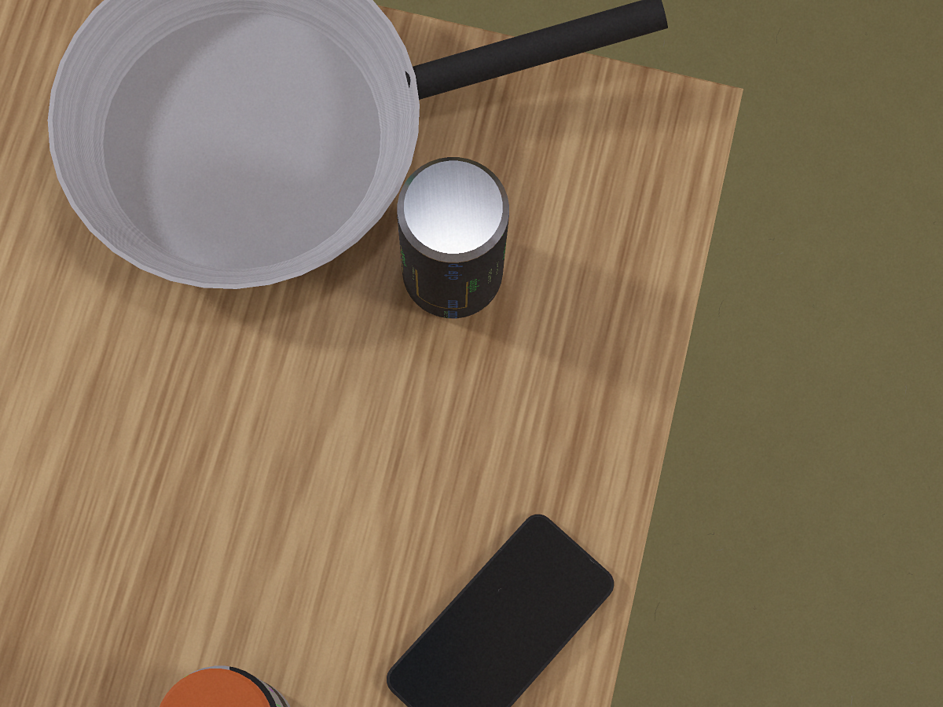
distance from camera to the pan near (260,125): 41.5 inches.
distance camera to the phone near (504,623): 38.0 inches.
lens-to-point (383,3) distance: 83.9 inches.
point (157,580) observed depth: 38.4 inches.
